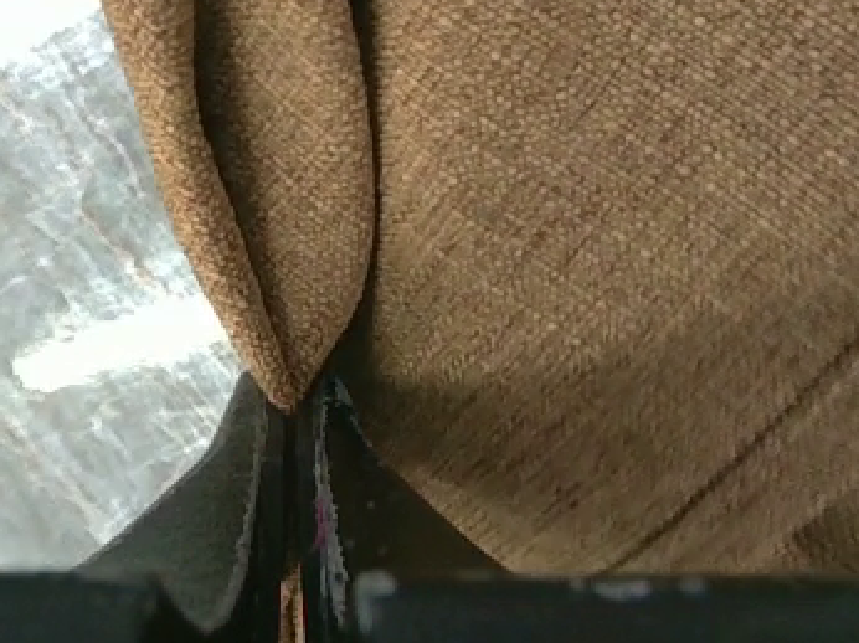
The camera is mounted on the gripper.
[request] how far till the fingertips are even with the napkin at <686, 43>
I need it in cm.
[reply] 0.5
[request] In order to align with the napkin at <686, 43>, should the arm translate left or right?
[reply] right
